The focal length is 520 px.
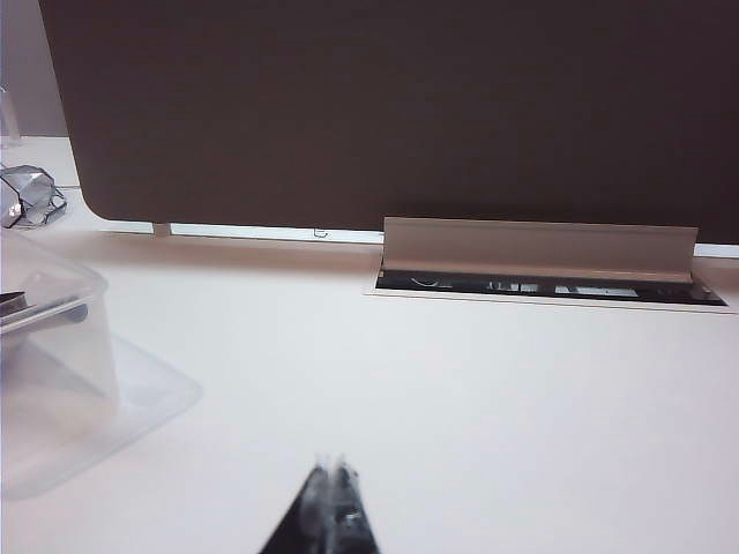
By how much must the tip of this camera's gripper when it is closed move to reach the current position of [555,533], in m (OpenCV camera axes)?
(0.111, 0.110, 0.204)

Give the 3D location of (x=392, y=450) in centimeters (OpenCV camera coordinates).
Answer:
(1.1, 12.0, 36.0)

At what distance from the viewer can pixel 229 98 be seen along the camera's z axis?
625mm

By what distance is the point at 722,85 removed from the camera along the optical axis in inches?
21.69

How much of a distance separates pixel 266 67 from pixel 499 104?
268mm

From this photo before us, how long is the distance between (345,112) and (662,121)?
0.349m

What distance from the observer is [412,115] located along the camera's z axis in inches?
23.79

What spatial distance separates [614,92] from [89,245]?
2.237ft

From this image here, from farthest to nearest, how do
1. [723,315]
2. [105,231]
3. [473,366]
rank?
[105,231], [723,315], [473,366]

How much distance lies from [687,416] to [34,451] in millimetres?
468

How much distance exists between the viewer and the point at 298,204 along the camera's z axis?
674 millimetres

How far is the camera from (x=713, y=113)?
0.564m

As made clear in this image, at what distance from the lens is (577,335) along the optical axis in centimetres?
50.8

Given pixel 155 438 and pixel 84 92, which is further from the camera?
pixel 84 92

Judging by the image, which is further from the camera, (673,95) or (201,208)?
(201,208)

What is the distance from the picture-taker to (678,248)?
631 millimetres

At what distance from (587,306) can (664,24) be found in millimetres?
296

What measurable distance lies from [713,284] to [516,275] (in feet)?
0.741

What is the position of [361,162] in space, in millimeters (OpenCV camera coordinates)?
(-17, -138, 638)

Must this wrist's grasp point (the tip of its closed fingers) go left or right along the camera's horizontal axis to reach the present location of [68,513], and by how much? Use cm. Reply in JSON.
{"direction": "left", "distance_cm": 17.2}

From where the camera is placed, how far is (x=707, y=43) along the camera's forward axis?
53.5cm

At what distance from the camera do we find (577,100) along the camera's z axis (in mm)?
575

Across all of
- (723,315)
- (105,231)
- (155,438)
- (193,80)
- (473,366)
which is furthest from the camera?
(105,231)

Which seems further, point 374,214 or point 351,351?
point 374,214

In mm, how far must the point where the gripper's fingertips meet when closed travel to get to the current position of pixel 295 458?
275

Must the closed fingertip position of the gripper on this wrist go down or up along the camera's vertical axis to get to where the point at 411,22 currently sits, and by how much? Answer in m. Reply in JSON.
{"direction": "up", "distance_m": 0.306}

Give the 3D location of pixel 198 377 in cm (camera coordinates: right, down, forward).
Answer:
(-14.8, 8.5, 43.7)
